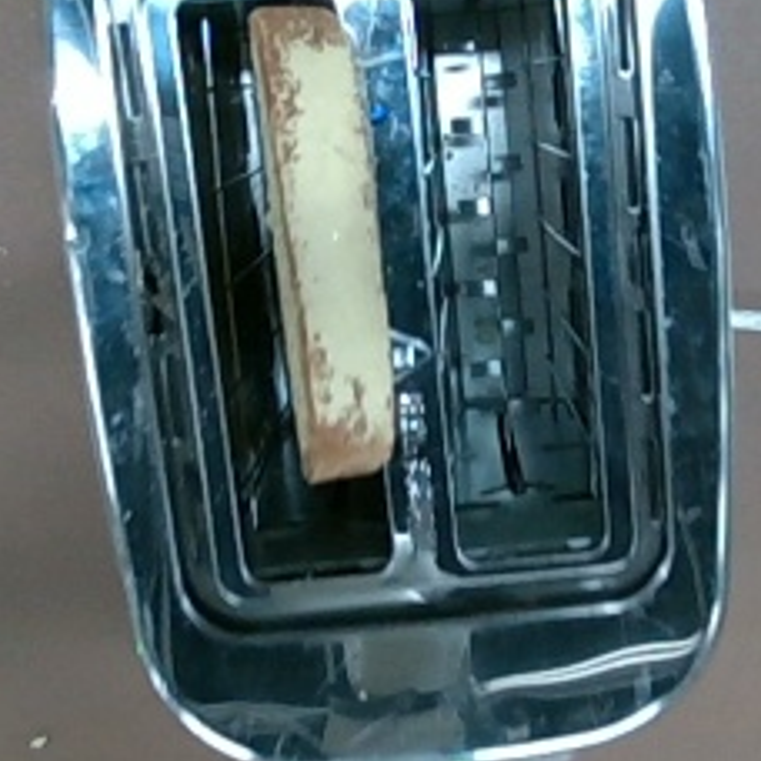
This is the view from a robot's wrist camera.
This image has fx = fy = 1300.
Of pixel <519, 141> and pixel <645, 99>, pixel <519, 141> is lower.
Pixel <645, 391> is 0.17 metres above the tabletop.
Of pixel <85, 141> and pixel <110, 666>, pixel <110, 666> is lower.
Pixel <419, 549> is 0.17 metres above the tabletop.
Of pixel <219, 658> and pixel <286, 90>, pixel <219, 658> is lower.
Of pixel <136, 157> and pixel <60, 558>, pixel <60, 558> is lower.
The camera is 0.48 metres above the tabletop.
